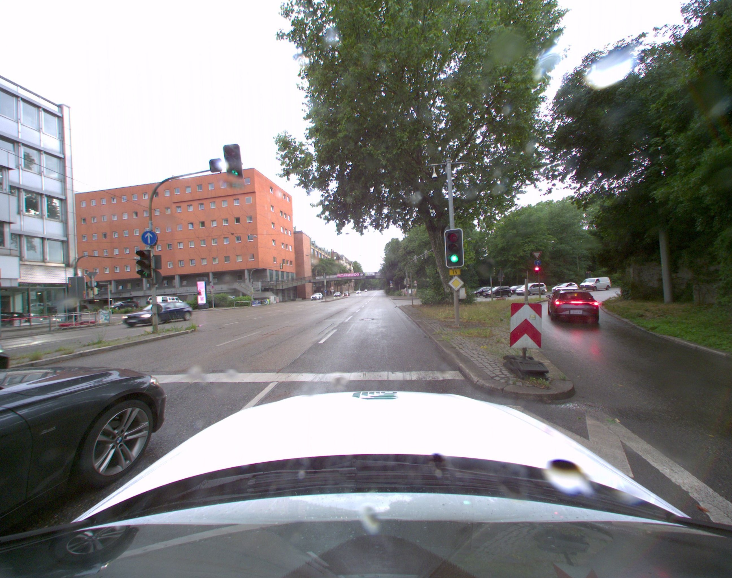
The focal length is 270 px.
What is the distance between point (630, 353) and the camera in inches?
260

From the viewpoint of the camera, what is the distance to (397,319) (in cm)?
1398

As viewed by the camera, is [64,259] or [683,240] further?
[64,259]

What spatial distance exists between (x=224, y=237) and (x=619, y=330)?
2504 inches

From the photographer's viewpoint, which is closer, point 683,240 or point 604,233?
point 683,240

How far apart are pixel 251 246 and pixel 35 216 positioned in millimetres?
35098

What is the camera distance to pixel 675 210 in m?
7.71

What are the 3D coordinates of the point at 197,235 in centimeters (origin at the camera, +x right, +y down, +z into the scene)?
(-3723, -1092, 5874)

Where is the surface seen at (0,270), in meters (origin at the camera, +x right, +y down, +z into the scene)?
(-20.10, -0.90, 14.86)

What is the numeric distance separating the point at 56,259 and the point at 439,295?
32687mm

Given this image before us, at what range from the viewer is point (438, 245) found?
22545mm

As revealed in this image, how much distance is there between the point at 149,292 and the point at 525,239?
80.2 meters

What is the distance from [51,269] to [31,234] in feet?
9.12

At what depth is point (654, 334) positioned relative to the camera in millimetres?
9080

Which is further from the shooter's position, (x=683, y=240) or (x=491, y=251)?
(x=491, y=251)

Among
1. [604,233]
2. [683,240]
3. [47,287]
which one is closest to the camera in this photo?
[683,240]

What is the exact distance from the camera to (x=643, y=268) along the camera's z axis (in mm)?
18200

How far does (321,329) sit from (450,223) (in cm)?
650

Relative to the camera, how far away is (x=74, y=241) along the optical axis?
23.7 m

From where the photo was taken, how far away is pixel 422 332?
9.75 metres

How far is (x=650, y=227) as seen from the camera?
667 inches

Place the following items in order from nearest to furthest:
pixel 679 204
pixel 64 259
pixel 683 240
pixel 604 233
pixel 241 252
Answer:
pixel 679 204 < pixel 683 240 < pixel 604 233 < pixel 64 259 < pixel 241 252

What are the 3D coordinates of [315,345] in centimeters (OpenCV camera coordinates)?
(-155, 161, 761)
